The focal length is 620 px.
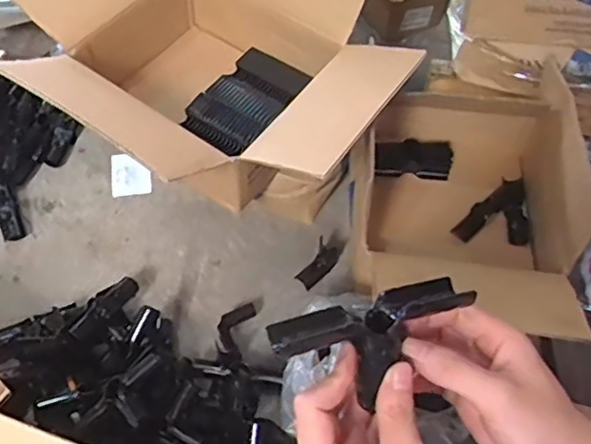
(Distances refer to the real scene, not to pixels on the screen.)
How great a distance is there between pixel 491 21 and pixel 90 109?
57.7cm

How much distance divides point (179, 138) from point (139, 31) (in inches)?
12.64

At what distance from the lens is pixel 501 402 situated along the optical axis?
36.8cm

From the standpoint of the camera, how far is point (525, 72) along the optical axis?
0.958 metres

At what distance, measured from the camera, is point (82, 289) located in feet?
3.177

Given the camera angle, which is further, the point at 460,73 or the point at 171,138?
the point at 460,73

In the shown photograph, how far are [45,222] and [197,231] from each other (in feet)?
0.844

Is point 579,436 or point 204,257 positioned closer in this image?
point 579,436

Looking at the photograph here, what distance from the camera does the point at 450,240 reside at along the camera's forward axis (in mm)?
979

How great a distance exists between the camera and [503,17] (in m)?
0.889

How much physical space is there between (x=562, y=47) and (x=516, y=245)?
30.1 cm

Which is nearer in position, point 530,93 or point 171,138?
point 171,138

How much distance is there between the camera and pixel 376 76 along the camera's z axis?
848 millimetres

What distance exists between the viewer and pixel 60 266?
99.8cm

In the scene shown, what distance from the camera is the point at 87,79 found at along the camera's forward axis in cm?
80.8

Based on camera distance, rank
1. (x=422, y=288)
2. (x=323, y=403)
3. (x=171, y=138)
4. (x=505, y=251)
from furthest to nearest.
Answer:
(x=505, y=251), (x=171, y=138), (x=422, y=288), (x=323, y=403)

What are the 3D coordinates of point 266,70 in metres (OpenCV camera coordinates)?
(-0.047, -0.244, 1.001)

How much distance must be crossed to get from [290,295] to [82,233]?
0.366 m

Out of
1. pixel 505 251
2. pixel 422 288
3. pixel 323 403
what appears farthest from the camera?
pixel 505 251

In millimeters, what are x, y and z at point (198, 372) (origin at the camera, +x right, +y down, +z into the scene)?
(-135, 208, 864)

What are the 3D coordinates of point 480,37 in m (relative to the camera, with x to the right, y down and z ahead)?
(0.278, -0.277, 0.935)

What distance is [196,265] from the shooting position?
1.000 m

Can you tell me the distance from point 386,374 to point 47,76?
58.9cm
